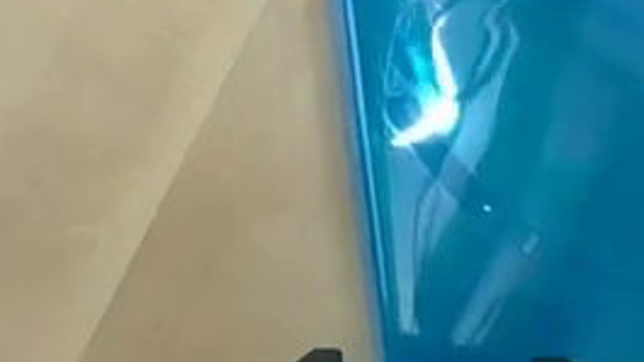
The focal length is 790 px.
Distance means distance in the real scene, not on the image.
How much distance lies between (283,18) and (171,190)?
36mm

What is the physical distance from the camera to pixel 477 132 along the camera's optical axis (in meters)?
0.138

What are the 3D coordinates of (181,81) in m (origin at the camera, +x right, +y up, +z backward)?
(-0.024, 0.017, -0.139)

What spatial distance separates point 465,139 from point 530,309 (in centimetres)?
3.2

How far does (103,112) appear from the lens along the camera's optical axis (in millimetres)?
136

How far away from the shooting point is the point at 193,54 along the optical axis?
14.0cm

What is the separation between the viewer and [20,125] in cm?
13.4

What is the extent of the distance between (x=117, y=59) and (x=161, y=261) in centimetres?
3.5

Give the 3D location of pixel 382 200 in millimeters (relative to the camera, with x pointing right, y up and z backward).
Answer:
(11, -4, -136)

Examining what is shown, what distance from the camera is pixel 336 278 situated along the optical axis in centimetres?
13.8

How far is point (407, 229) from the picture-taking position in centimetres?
13.5

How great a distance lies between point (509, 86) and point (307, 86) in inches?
1.41

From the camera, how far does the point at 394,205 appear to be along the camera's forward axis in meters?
0.136

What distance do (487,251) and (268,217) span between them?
3.9 cm

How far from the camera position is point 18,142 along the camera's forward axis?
0.133 meters

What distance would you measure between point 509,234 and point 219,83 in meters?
0.057

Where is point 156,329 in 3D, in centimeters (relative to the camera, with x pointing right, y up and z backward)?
(-2.8, -2.5, -13.3)

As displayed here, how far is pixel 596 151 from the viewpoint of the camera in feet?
0.461
